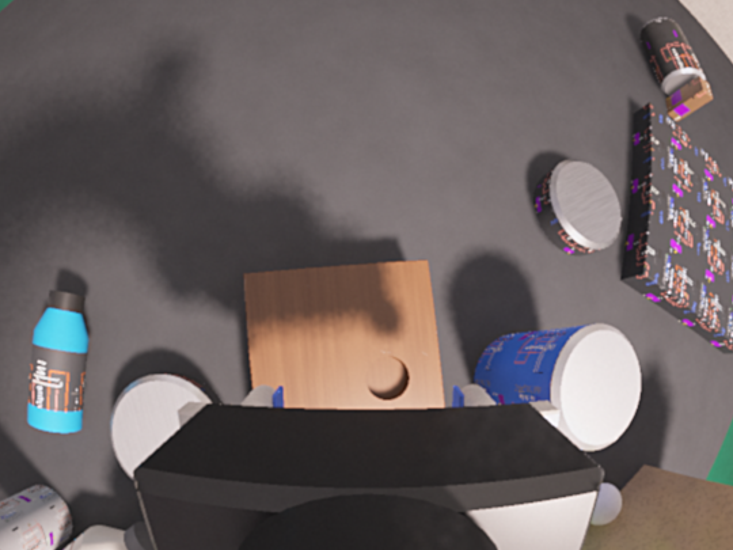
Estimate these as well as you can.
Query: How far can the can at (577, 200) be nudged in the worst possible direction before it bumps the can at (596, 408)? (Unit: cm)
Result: 9
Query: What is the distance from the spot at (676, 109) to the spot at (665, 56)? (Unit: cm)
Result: 8
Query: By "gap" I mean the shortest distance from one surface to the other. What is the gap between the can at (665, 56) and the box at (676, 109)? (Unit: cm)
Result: 1
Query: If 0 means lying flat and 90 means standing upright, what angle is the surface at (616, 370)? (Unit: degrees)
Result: 0
